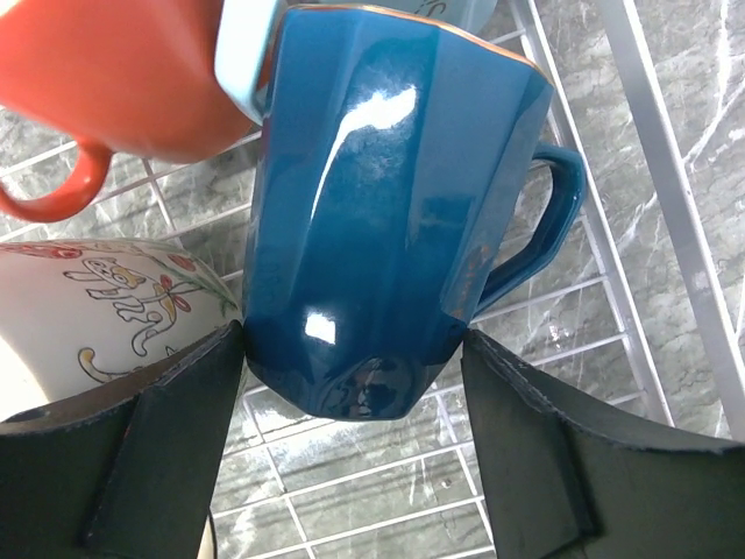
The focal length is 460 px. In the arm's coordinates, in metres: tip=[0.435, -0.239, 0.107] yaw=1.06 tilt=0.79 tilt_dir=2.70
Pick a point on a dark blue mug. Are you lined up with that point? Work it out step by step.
Dark blue mug: pixel (404, 121)
Where the gripper would land if lowered straight down: (352, 336)
Error right in the image ~ 0.016 m
Error up in the image ~ 0.058 m
Image right, in the arm's axes = (cos(yaw), sin(yaw)) = (cos(1.06), sin(1.06)) = (0.489, 0.872)
Image up, in the arm's axes = (-sin(yaw), cos(yaw)) = (-0.872, 0.489)
Move = error right * image right + error up * image up = 0.016 * (0.489, 0.872) + 0.058 * (-0.872, 0.489) = (-0.043, 0.042) m
New position = tip + move = (0.435, -0.239) + (-0.043, 0.042) = (0.392, -0.197) m
Length of the move = sqrt((-0.043)**2 + 0.042**2) = 0.060 m
Lined up (within 0.02 m)? 0.060 >= 0.02, so no
